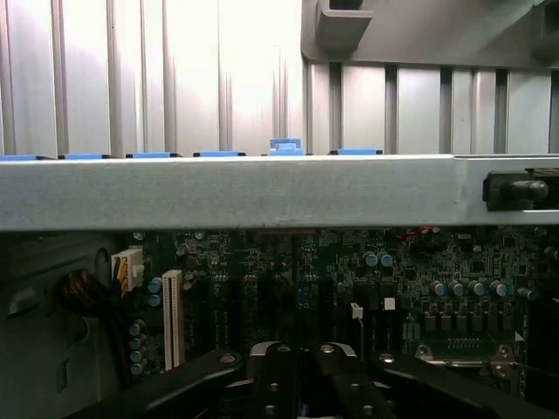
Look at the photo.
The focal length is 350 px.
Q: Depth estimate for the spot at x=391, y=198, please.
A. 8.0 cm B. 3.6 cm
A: A
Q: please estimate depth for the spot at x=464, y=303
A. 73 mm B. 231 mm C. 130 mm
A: B
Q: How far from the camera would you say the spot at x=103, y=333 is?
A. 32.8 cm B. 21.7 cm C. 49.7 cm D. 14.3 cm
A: B
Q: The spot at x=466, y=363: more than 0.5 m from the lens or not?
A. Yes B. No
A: B
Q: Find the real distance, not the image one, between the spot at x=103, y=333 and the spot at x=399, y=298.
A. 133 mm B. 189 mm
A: B
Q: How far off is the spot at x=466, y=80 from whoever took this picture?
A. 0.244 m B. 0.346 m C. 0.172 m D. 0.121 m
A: A
